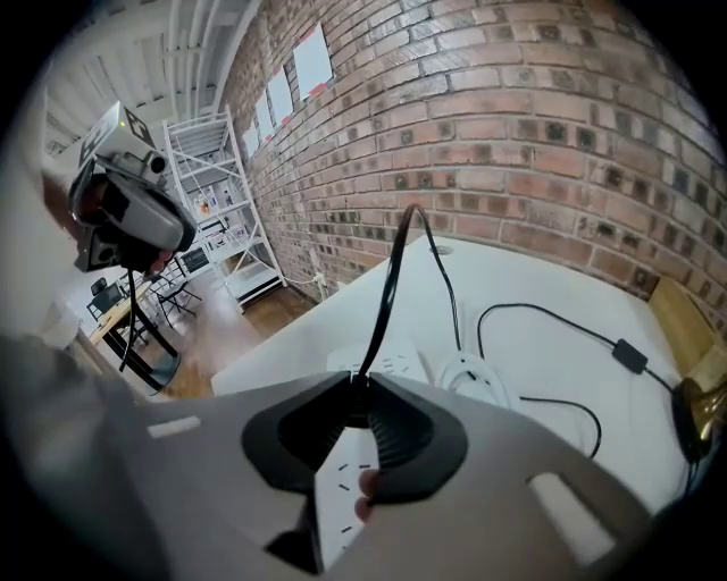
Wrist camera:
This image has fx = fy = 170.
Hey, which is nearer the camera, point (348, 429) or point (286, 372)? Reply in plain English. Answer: Point (348, 429) is nearer the lens.
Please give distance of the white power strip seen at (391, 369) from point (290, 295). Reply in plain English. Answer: Straight line: 1.886 m.
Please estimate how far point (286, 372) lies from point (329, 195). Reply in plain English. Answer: Looks like 0.741 m.
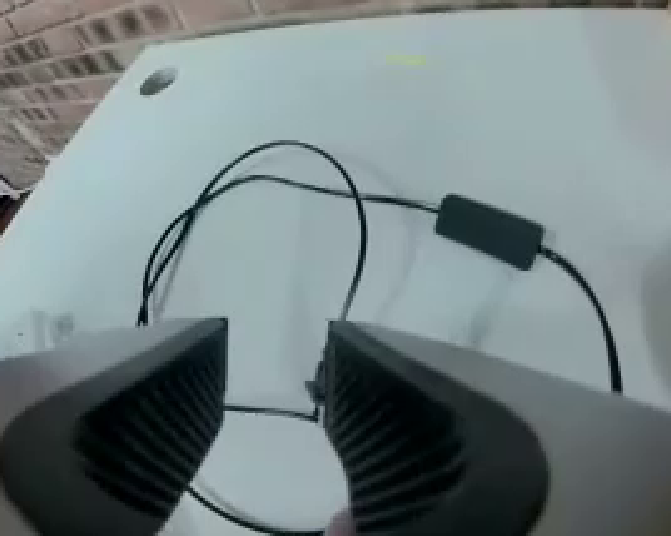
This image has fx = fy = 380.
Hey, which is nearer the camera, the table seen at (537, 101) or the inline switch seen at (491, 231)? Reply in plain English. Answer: The inline switch is nearer the lens.
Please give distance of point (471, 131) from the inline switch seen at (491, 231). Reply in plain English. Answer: Straight line: 0.094 m.
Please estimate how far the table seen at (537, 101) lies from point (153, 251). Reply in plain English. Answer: Looks like 0.321 m.
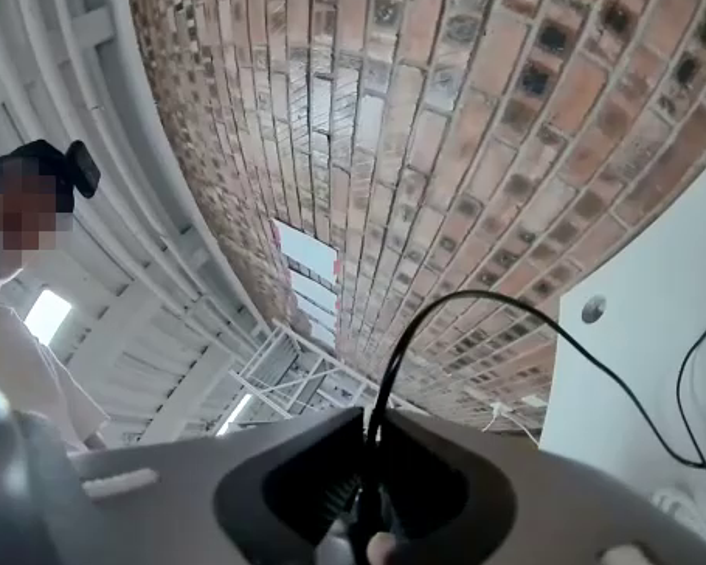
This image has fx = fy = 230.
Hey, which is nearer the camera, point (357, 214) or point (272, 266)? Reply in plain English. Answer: Point (357, 214) is nearer the lens.
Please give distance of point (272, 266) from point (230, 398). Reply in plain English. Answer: Straight line: 3.148 m.
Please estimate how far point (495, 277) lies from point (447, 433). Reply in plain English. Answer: Looks like 0.528 m.
